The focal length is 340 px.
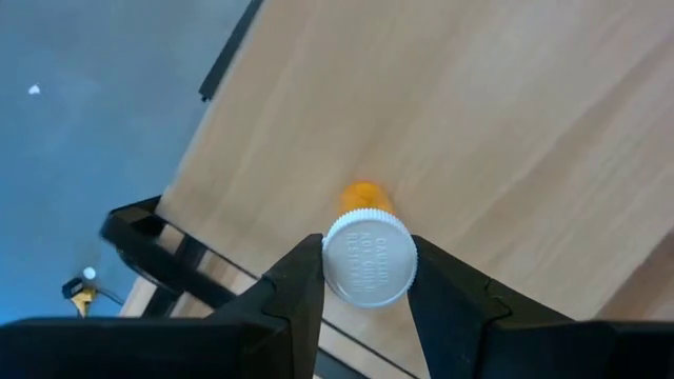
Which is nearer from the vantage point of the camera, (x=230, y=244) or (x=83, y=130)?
(x=230, y=244)

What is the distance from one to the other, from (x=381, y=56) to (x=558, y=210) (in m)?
0.095

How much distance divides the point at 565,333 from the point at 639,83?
13.4cm

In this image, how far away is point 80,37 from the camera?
1.185 meters

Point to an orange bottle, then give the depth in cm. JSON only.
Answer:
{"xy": [368, 253], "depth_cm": 8.7}

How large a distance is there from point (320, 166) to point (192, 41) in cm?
122.3

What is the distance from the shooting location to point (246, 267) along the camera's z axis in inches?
6.23

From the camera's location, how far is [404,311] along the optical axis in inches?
6.35

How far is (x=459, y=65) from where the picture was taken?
0.133 metres

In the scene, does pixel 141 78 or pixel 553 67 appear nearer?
pixel 553 67

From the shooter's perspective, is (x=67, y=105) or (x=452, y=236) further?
(x=67, y=105)

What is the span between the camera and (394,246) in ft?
0.285

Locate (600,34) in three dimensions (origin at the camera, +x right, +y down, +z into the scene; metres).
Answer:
(0.098, -0.059, 0.127)

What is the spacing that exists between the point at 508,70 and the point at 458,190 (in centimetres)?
5.0

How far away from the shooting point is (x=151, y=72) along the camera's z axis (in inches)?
46.54

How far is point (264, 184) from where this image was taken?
15.1 centimetres

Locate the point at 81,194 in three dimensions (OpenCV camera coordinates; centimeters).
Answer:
(-98.8, 0.7, 129.5)

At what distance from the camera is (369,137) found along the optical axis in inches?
5.57
